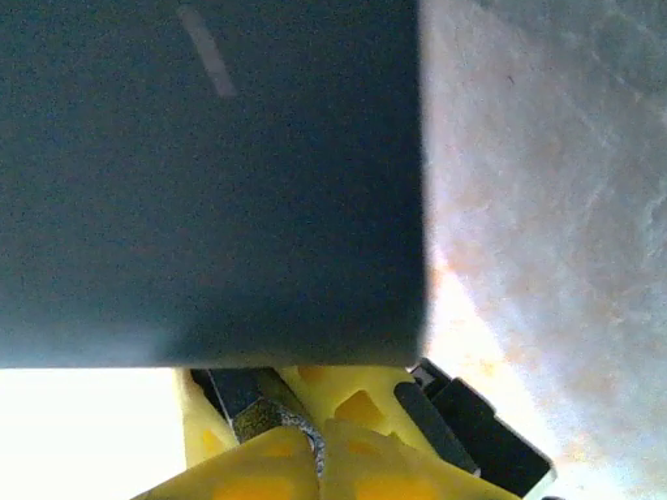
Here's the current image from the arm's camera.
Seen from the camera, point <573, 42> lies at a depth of 10.8 cm.
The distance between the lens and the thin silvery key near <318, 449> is 8.2 cm.
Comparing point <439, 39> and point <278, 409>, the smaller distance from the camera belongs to point <278, 409>.
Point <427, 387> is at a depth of 17.4 cm.
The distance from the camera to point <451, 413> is 16.0 cm.
